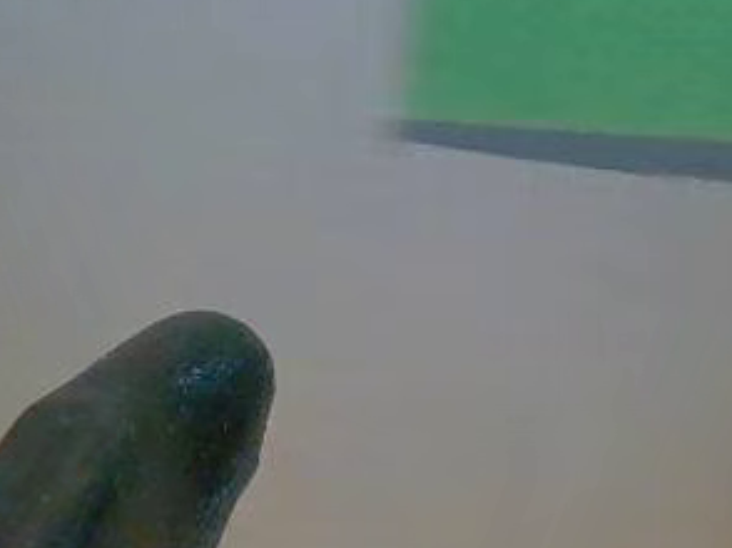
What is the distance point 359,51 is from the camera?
19.71 inches

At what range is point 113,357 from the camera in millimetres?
92

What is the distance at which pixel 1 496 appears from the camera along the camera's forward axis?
7.1 cm

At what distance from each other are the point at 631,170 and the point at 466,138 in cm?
10.2

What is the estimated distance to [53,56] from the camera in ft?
1.592

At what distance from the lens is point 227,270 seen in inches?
22.31

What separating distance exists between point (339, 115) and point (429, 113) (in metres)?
0.046

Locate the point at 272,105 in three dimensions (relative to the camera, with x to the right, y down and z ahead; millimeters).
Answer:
(-45, -83, 513)

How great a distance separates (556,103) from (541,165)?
4.0 centimetres

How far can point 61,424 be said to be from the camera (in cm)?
7.8

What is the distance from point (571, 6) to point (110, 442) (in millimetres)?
462

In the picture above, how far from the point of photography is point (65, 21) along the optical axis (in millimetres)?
477

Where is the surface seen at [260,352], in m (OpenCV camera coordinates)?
(-0.010, 0.008, 0.102)

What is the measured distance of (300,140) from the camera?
52.6 centimetres

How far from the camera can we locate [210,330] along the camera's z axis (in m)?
0.097

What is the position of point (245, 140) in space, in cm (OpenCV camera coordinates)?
(-5.9, -6.7, 52.2)
